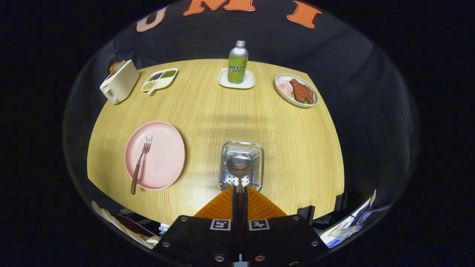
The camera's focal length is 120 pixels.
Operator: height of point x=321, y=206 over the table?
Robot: roughly 0.0 cm
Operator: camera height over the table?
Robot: roughly 28.7 cm
